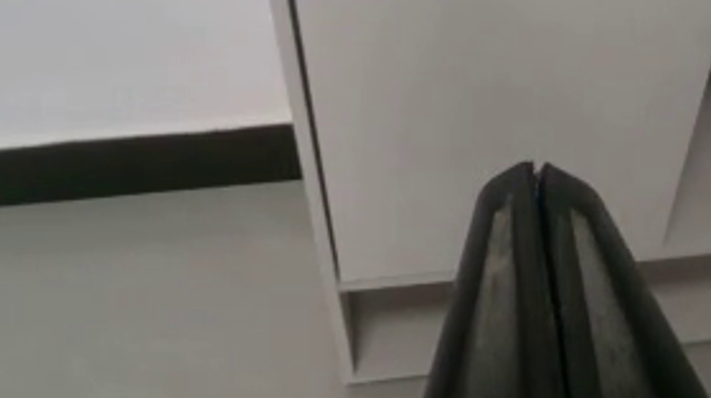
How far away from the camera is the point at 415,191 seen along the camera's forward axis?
57.2cm

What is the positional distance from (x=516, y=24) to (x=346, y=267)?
0.231m

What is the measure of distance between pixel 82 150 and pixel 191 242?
140mm

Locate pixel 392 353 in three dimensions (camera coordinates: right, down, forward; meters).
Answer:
(0.035, 0.142, 0.755)

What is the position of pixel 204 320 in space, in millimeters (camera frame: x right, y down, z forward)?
(-141, 116, 805)

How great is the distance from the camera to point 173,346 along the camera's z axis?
2.601 ft

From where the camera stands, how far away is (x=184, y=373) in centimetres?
77.4

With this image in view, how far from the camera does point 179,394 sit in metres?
0.762

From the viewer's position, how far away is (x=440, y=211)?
58.8 cm

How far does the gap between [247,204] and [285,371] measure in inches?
7.71

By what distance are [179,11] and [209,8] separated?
27 mm

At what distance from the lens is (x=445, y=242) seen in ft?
2.006

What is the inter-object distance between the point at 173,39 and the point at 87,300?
26.3cm

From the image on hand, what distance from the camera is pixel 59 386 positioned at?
2.548ft

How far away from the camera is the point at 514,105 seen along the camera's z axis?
527 mm

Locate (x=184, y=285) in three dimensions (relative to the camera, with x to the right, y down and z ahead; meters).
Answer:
(-0.164, 0.084, 0.830)

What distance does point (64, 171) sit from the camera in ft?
2.887

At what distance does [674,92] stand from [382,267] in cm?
24.6
